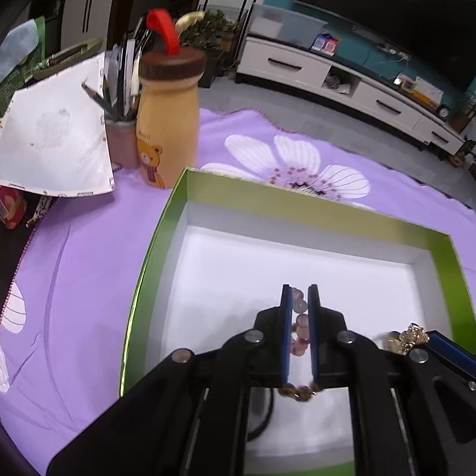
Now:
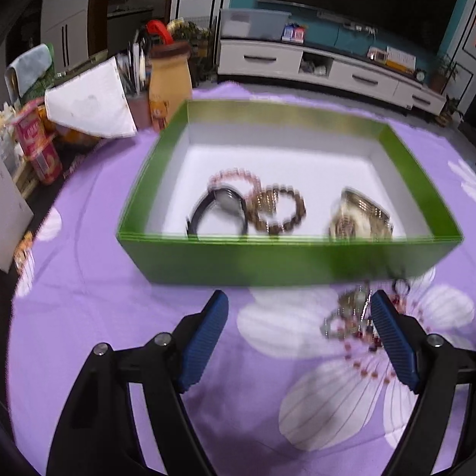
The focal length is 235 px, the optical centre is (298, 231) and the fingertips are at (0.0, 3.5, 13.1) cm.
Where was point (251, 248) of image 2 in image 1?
out of view
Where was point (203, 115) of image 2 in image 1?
[207, 192]
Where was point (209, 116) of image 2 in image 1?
[215, 195]
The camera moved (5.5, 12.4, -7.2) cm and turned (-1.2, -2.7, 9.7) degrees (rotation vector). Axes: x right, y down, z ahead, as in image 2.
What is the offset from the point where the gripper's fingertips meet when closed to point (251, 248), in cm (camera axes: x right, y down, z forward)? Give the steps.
In image 1: out of view, so can't triangulate
Depth by eye ≈ 13.8 cm
Right of the camera = (x - centre x) × depth / focal length = (251 - 298) × 13.8 / 235 = -2.8 cm
Down from the camera = (y - centre y) × depth / focal length = (248 - 231) × 13.8 / 235 = 1.0 cm
Offset = (right, down, depth) - fingertips = (-2.8, 1.0, 13.8) - (0.0, 3.5, 13.1) = (-2.8, -2.5, 0.7) cm
Between the fingers? no
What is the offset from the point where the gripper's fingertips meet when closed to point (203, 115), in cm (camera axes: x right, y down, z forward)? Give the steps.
In image 1: (207, 192)
Lens distortion: too large to triangulate
Depth by eye ≈ 24.9 cm
Right of the camera ≈ -11.7 cm
Down from the camera ≈ -14.4 cm
Offset = (right, down, depth) - fingertips = (-11.7, -14.4, 24.9) - (0.0, 3.5, 13.1) = (-11.7, -17.9, 11.8) cm
Between the fingers? no
